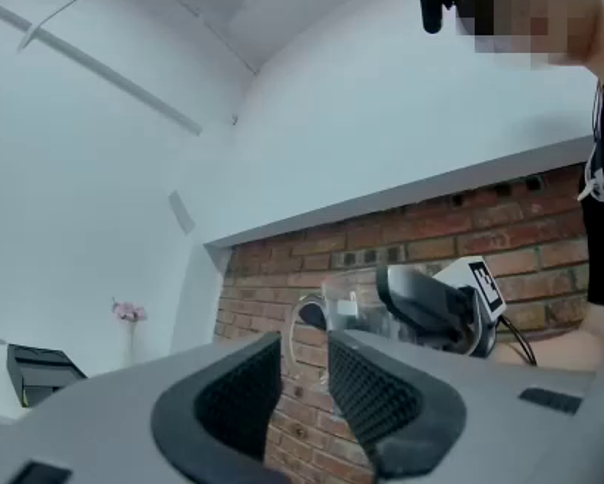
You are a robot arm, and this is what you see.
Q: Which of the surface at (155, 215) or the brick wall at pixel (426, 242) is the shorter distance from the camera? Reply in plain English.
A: Of the surface at (155, 215) and the brick wall at pixel (426, 242), the camera is closer to the brick wall at pixel (426, 242).
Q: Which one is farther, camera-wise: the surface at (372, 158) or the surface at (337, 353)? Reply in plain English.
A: Ranking the surface at (372, 158) and the surface at (337, 353) by depth, the farther comes out as the surface at (372, 158).
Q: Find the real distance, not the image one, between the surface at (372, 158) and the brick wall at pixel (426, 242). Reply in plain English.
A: Between the surface at (372, 158) and the brick wall at pixel (426, 242), the distance is 26.4 cm.
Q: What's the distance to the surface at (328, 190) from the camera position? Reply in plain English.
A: Along the camera's viewing axis, the surface at (328, 190) is 61.8 cm out.
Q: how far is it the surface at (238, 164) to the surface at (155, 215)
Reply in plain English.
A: The 3D distance between the surface at (238, 164) and the surface at (155, 215) comes to 52.7 cm.
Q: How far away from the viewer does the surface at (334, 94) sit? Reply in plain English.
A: From where the picture was taken, the surface at (334, 94) is about 77.7 cm away.
